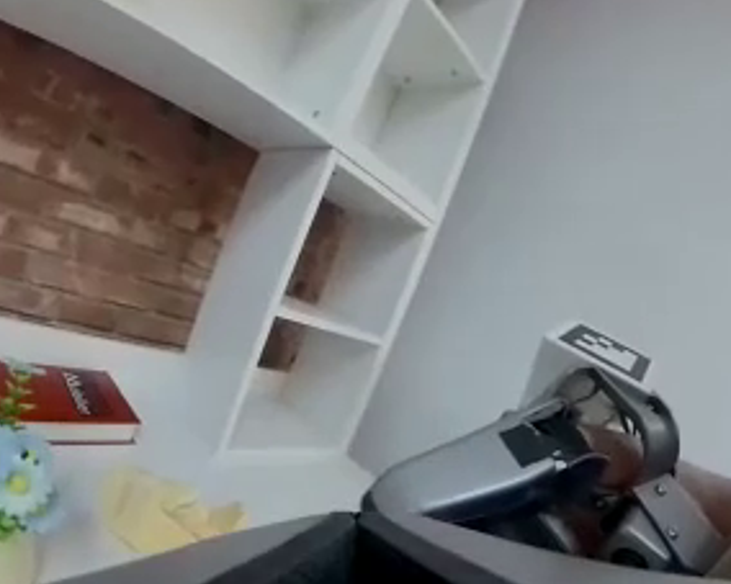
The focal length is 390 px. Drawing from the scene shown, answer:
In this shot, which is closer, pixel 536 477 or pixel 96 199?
pixel 536 477

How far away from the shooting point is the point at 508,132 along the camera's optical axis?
1079 mm

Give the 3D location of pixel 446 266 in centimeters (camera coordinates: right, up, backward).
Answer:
(22.8, 7.4, -108.7)

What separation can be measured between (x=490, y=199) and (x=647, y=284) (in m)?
0.468

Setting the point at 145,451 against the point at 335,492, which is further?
the point at 335,492

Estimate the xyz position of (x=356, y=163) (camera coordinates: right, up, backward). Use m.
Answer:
(-0.013, 0.200, -0.592)

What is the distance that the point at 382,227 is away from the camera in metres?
0.829

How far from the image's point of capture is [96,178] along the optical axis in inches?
23.44

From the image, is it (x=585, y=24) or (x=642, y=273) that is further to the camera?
(x=585, y=24)

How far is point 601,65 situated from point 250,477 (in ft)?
4.340

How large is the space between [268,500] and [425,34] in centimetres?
85.8

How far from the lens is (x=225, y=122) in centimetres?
61.6

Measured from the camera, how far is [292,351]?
960 mm

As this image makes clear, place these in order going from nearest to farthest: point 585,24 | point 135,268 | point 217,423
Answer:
point 217,423 < point 135,268 < point 585,24

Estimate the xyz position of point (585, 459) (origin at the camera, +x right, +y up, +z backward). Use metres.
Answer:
(0.100, -0.074, -0.153)

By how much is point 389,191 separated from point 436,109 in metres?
0.313

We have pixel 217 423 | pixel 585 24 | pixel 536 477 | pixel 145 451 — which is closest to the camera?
pixel 536 477

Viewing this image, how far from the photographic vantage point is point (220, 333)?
635 mm

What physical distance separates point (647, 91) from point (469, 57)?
0.554 m

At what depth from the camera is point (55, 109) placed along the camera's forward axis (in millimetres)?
516

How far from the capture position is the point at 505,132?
3.558ft

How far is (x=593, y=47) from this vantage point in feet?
3.187

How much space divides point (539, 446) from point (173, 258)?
29.52 inches
